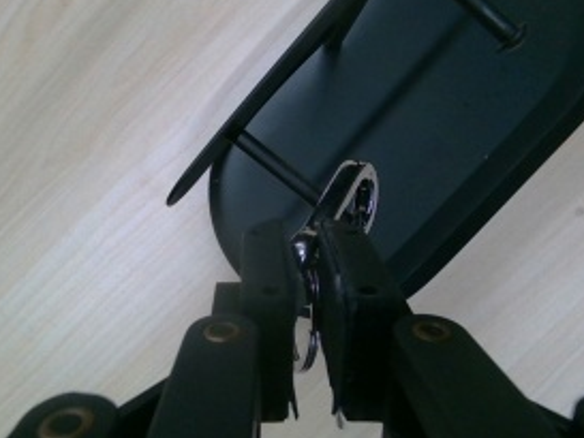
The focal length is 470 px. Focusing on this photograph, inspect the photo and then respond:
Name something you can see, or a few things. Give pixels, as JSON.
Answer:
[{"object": "silver key ring", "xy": [351, 199]}]

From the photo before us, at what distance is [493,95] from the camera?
307mm

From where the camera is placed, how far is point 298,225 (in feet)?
0.994

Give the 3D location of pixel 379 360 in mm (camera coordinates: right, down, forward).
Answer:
(15, 24, 81)

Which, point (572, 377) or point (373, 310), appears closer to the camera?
point (373, 310)

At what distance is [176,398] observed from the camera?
5.7cm

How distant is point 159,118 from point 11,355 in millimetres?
187

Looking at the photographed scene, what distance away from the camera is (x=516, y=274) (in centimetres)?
31.2

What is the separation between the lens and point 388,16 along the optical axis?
301 millimetres

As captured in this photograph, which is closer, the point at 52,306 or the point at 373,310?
the point at 373,310

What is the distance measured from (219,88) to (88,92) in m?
0.085

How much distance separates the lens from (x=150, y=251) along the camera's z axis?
0.980 feet

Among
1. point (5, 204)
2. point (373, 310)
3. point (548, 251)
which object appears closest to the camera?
point (373, 310)

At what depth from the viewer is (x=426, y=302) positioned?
1.014ft

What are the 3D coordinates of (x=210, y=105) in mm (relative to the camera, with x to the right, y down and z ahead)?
(-53, -74, 300)

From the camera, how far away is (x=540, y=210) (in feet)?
1.024

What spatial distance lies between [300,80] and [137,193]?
0.128m

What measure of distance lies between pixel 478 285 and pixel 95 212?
0.255 meters
